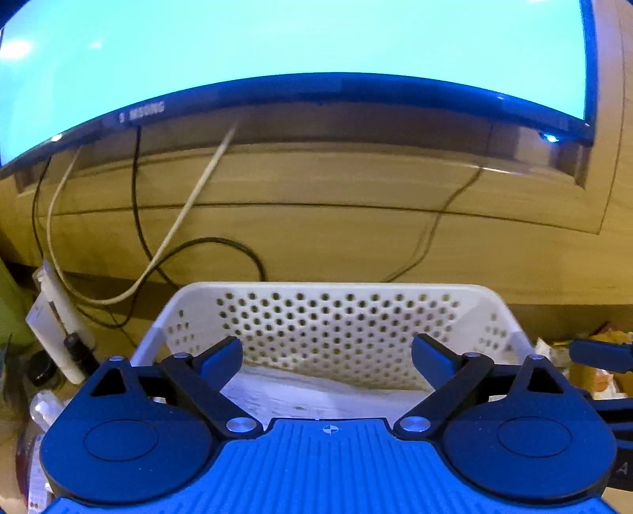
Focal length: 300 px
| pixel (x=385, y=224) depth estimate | 12 in. |
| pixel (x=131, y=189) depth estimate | 13 in. |
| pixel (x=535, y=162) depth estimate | 10 in. |
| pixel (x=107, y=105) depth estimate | 8 in. |
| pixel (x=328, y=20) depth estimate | 7 in. |
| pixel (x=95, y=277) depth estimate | 16 in. |
